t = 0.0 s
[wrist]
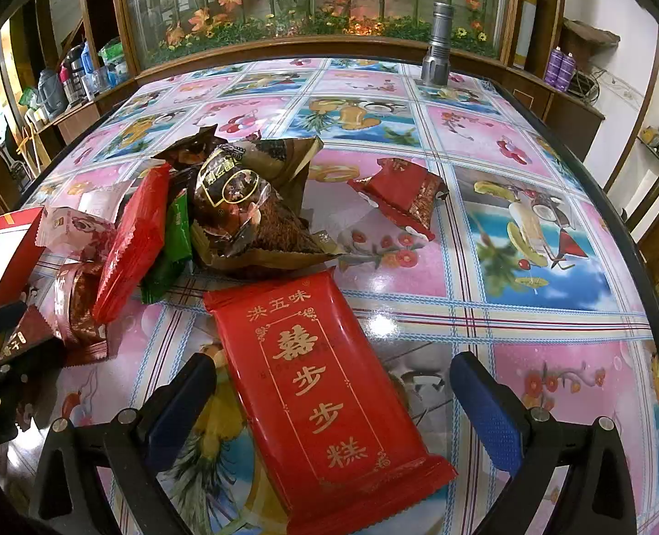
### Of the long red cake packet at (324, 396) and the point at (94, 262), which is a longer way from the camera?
the point at (94, 262)

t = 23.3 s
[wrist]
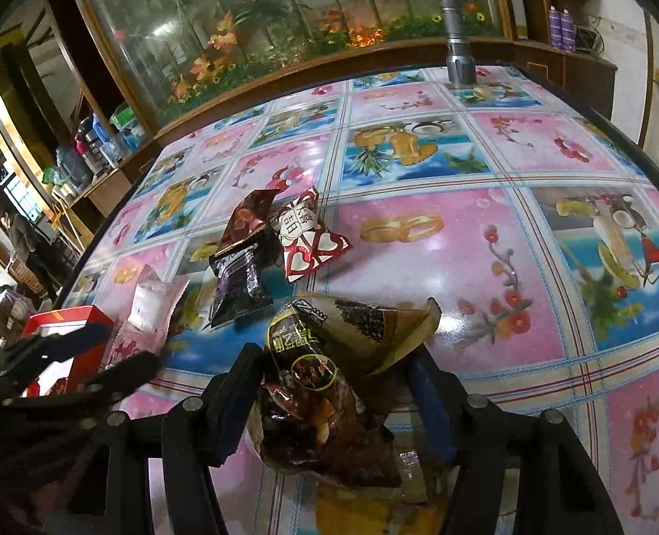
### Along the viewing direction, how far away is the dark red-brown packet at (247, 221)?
roughly 19.2 centimeters

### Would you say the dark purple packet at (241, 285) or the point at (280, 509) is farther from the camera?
the dark purple packet at (241, 285)

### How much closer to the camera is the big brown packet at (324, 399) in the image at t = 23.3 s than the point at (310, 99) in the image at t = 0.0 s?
21.0 centimeters

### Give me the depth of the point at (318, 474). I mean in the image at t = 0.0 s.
roughly 7.3 centimeters

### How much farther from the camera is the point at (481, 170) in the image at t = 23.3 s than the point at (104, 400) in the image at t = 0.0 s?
9.4 centimeters

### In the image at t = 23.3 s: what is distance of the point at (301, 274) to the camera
roughly 16.3 centimeters

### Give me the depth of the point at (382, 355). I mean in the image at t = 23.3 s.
roughly 10.0 centimeters

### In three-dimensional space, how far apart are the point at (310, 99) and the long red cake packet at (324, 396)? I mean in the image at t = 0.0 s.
roughly 32.6 centimeters

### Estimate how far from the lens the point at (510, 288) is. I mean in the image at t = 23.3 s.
roughly 12.5 centimeters

